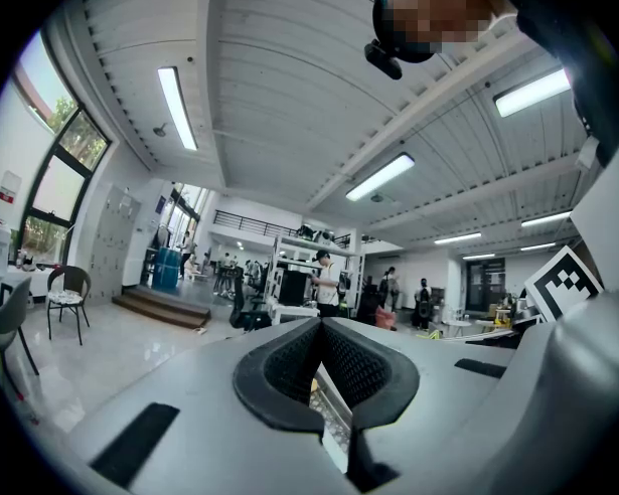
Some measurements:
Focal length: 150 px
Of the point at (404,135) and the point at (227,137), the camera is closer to the point at (404,135).
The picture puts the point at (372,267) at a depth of 19.3 feet.
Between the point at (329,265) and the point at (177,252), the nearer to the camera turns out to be the point at (329,265).
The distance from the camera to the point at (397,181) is 7.0 feet.
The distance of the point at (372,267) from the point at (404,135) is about 17.3 feet.
